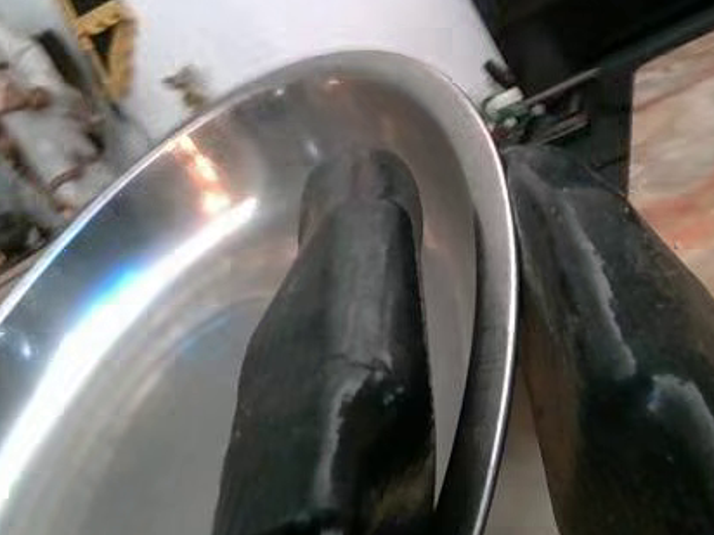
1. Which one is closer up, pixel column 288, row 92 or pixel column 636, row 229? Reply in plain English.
Pixel column 636, row 229 sits closer.
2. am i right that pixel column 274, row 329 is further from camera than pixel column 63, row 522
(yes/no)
no
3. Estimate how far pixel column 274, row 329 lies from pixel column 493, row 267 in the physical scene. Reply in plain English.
~2.6 centimeters
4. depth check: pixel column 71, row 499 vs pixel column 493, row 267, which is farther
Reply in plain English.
Pixel column 71, row 499 is further away.
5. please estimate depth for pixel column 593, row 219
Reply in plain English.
Depth: 7.1 centimeters.
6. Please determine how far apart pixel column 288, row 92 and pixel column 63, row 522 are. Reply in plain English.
Roughly 12.7 centimeters.
